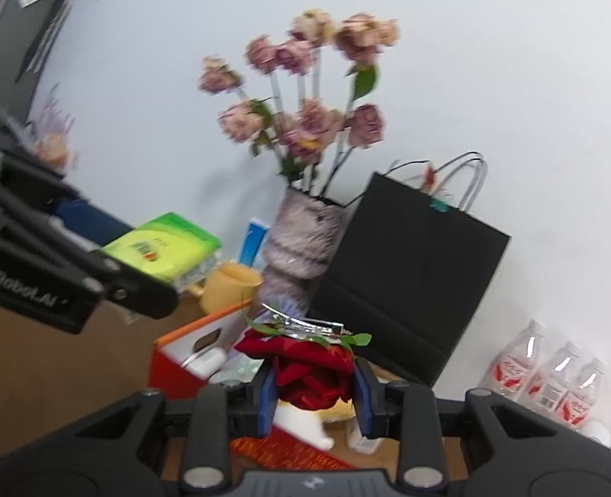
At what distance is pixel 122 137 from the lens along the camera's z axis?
1.23 m

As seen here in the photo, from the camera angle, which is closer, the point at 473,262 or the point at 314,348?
the point at 314,348

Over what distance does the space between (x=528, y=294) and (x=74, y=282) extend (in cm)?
66.9

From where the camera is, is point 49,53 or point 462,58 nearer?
point 462,58

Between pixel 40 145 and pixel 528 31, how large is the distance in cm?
193.1

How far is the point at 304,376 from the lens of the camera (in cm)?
12.6

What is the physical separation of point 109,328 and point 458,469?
1.757ft

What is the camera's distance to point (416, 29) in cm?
68.1

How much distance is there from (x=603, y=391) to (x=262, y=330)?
689 mm

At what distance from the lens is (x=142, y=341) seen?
472 millimetres

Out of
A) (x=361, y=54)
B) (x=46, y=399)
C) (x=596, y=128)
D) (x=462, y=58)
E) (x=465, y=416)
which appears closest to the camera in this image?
(x=465, y=416)

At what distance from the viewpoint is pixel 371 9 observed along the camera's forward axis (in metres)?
0.73

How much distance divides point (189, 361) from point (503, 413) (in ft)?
1.38

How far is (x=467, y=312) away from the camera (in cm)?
50.9

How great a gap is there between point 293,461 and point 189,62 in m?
1.14

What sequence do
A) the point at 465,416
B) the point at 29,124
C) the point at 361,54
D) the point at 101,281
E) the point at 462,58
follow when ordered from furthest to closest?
the point at 29,124 > the point at 462,58 > the point at 361,54 > the point at 101,281 > the point at 465,416

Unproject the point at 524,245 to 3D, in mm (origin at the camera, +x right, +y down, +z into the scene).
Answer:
(385, -12, 581)

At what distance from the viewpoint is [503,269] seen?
60.1cm

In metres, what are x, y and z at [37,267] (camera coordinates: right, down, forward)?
(-0.078, 0.004, 0.089)

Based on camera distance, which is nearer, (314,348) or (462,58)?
(314,348)

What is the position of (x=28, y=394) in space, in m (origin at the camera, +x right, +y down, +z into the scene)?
(-0.290, 0.143, 0.287)

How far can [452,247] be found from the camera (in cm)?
53.1

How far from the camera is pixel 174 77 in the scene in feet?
3.55
